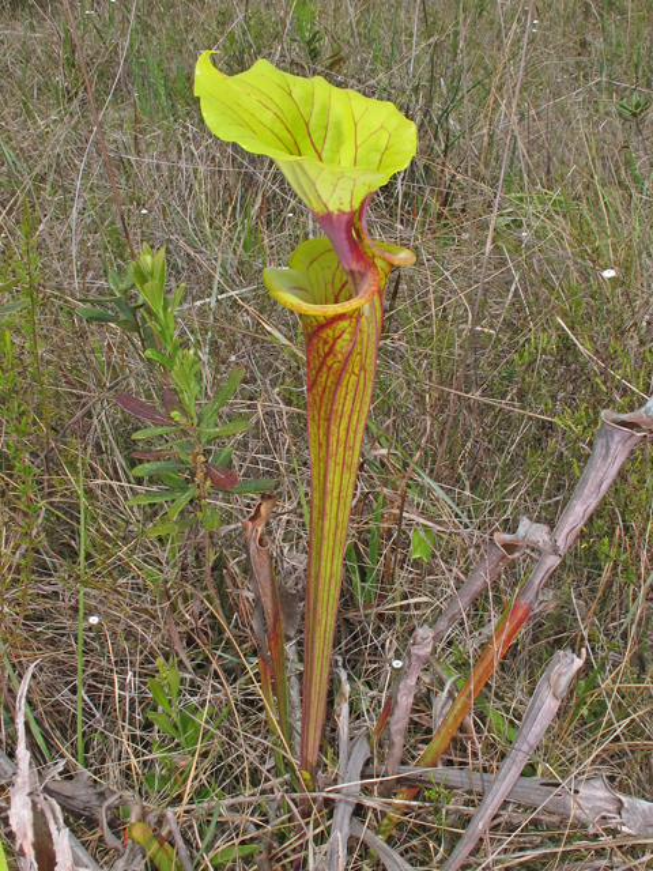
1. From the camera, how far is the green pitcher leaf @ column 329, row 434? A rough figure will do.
0.79 meters
